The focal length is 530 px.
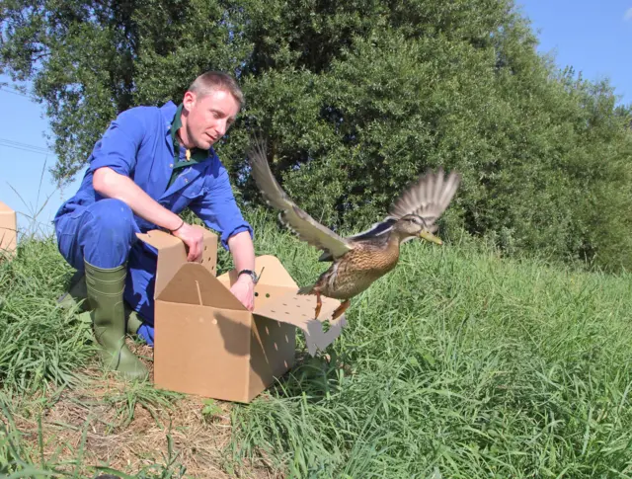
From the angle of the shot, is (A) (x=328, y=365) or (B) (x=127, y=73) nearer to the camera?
(A) (x=328, y=365)

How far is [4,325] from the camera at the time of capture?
2.50 m

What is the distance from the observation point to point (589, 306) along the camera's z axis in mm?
4188

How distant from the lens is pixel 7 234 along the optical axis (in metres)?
3.38

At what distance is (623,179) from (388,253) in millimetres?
15074

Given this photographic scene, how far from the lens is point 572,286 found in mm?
4918

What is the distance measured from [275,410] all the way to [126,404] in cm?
66

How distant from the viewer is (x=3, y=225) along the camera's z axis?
3.35 meters

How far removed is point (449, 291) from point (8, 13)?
786 cm

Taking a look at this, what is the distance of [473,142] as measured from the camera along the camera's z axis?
7.77 meters

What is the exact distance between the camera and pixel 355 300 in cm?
351

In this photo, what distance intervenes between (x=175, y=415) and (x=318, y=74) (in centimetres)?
572

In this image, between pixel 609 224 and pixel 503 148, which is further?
pixel 609 224

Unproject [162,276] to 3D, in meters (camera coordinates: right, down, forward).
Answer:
(-0.71, 0.17, 2.47)

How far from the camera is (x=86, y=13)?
7.88 m

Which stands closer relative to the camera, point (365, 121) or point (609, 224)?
point (365, 121)

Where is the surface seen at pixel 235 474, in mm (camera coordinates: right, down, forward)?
(-329, 962, 2186)

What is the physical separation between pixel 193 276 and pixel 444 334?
1.61 metres

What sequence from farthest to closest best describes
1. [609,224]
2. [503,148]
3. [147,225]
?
[609,224] → [503,148] → [147,225]

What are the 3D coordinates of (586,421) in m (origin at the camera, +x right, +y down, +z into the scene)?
(1.19, 0.80, 2.35)

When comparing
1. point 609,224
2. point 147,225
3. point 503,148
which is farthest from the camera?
point 609,224

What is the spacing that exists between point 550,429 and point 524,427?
0.38 feet

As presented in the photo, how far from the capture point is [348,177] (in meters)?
6.76
